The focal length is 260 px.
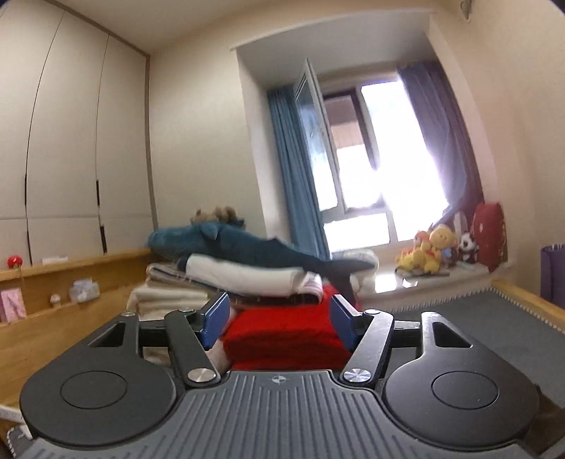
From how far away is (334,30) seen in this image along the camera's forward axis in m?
1.546

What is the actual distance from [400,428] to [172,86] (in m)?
2.264

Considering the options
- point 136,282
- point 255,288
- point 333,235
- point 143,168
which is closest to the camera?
point 255,288

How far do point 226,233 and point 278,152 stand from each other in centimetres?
117.0

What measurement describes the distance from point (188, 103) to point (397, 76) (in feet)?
6.391

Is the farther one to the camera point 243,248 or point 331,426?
point 243,248

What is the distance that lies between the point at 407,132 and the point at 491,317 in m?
1.791

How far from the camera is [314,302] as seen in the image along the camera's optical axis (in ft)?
3.659

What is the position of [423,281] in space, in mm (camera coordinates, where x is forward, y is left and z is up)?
(1422, -853, -266)

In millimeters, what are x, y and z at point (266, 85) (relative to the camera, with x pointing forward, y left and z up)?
(2174, 148, 1414)

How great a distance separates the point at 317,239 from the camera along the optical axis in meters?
2.159

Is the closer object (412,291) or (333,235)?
(412,291)

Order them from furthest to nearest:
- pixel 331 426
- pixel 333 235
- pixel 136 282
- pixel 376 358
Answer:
pixel 333 235 → pixel 136 282 → pixel 376 358 → pixel 331 426

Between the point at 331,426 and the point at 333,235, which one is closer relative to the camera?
the point at 331,426

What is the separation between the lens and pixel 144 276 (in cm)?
148.5

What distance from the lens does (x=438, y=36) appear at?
132.8 centimetres

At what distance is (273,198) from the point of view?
74.28 inches

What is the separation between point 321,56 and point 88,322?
2.502 meters

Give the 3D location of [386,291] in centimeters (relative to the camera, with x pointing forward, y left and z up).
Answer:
(146.4, -62.0, -31.8)

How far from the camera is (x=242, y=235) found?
4.403ft

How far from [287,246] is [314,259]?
0.490 ft

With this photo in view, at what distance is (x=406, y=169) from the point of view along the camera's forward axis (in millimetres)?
2137

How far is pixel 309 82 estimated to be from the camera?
1.972 metres
